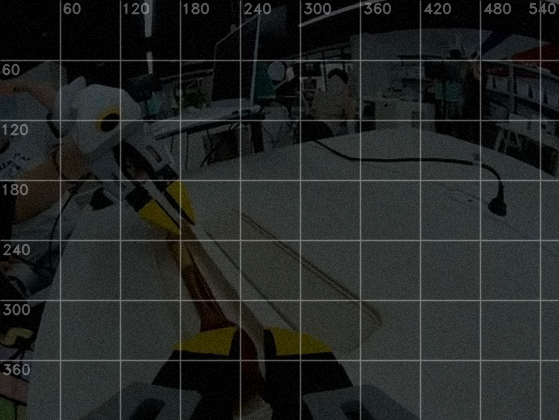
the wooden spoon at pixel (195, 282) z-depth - 19.4 cm
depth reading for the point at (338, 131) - 228.7 cm
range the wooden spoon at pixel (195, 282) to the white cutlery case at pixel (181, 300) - 2.2 cm
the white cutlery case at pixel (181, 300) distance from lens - 19.2 cm
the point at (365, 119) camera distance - 311.1 cm
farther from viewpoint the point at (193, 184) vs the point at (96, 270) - the point at (193, 184)
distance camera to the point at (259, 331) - 16.1 cm
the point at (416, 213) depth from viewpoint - 29.2 cm
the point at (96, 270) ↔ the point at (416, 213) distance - 41.1 cm
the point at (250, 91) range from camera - 51.7 cm
